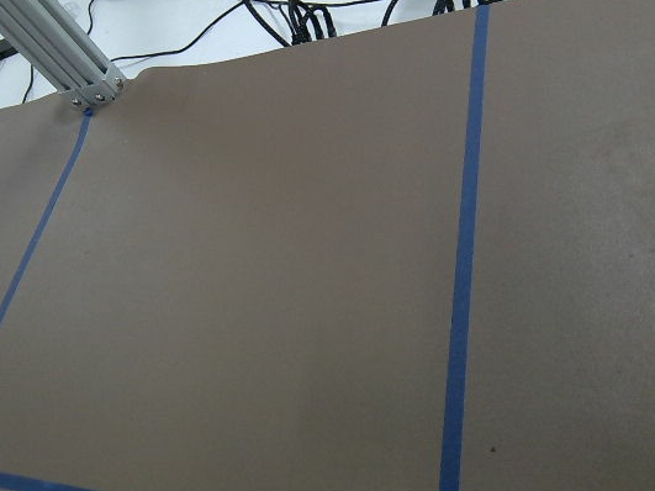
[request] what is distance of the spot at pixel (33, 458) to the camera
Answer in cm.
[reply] Around 40 centimetres
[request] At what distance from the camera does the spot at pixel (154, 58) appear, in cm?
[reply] Around 81 centimetres
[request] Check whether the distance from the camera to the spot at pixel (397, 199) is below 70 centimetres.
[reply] Yep
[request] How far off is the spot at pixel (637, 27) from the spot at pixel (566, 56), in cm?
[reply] Around 5 centimetres
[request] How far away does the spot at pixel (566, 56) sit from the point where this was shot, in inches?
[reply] Around 16 inches
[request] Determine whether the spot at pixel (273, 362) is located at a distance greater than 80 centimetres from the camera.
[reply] Nope
